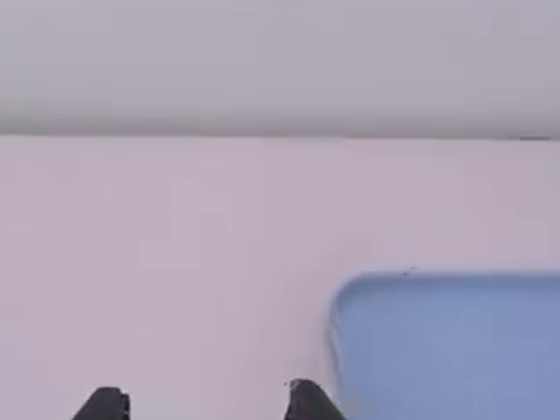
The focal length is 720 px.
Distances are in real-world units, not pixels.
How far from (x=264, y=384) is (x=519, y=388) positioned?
0.136 metres

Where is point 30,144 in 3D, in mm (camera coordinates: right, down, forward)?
(-196, -51, 542)

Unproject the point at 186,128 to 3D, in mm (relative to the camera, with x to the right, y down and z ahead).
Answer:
(-79, -68, 589)

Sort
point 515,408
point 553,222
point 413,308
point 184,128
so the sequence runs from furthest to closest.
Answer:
point 184,128, point 553,222, point 413,308, point 515,408

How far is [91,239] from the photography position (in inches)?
18.27

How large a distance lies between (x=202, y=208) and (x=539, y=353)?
22.9 centimetres

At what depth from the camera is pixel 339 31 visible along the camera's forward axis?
55.3 cm

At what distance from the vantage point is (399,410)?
380mm

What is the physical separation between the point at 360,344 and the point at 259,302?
65 mm

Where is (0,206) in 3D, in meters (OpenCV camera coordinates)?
(-0.194, -0.002, 0.479)

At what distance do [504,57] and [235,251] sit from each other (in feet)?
0.924

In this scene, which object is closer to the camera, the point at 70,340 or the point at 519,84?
the point at 70,340

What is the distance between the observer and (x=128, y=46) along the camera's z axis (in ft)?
1.766

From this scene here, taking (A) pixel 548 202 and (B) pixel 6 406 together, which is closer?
(B) pixel 6 406

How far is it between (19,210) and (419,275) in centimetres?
26.8

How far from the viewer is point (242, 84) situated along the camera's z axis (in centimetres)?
57.1

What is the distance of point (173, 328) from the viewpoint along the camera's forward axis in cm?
41.2

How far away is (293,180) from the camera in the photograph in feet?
1.768

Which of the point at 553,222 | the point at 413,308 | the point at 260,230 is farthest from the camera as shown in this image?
the point at 553,222

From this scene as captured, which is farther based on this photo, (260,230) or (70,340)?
(260,230)

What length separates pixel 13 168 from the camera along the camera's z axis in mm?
515

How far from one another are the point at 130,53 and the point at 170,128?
2.92 inches

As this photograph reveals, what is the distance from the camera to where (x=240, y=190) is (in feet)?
1.718
